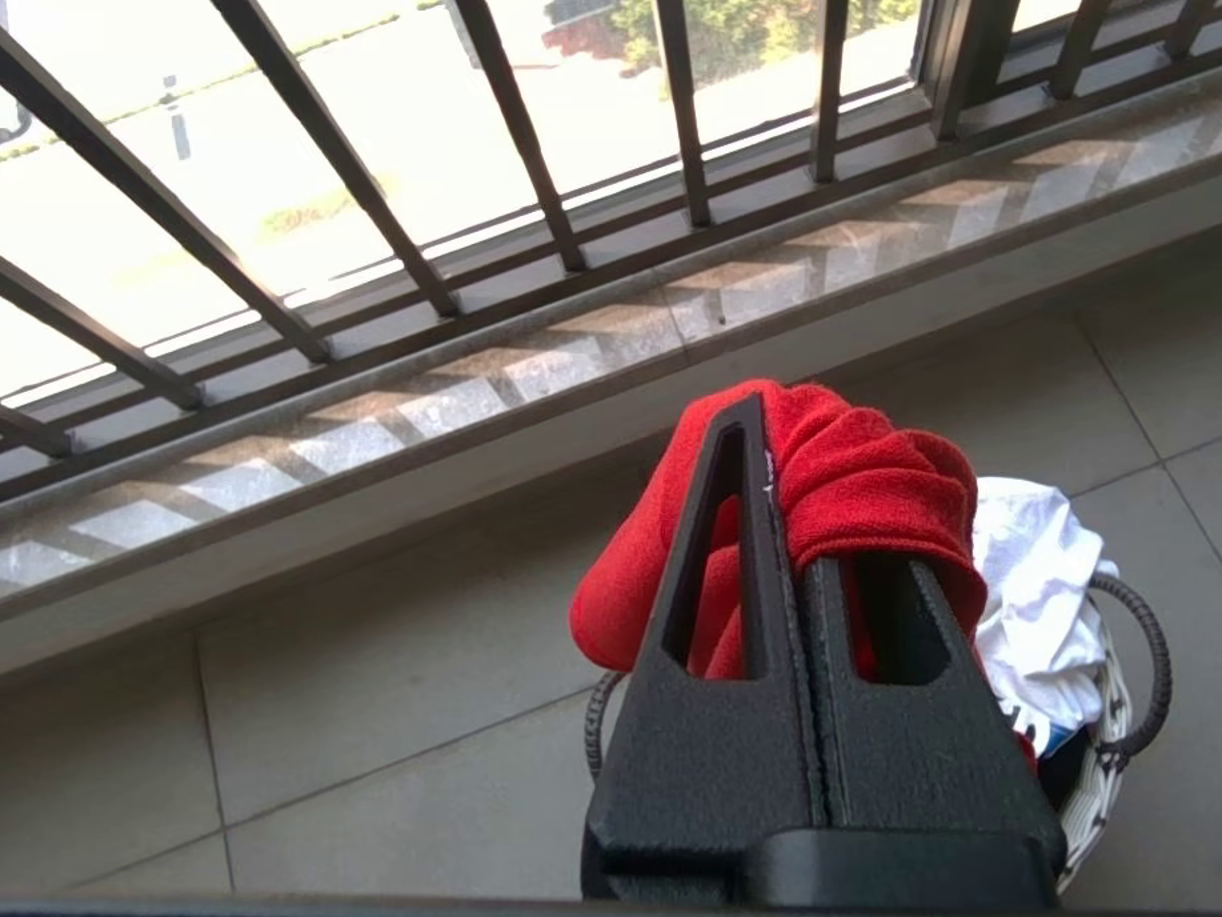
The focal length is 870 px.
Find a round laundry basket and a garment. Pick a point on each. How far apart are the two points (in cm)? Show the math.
Round laundry basket: pixel (1118, 736), depth ≈ 65.3 cm
Garment: pixel (1036, 545), depth ≈ 68.5 cm
Difference in the image plane ≈ 15.1 cm
Depth difference = 68.5 − 65.3 = 3.2 cm
Straight-line distance = √(difference in the image plane² + depth difference²) = √(15.1² + 3.2²) = 15.4 cm
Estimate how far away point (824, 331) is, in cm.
95.0
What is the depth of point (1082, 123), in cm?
89.7
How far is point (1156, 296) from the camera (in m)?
1.144
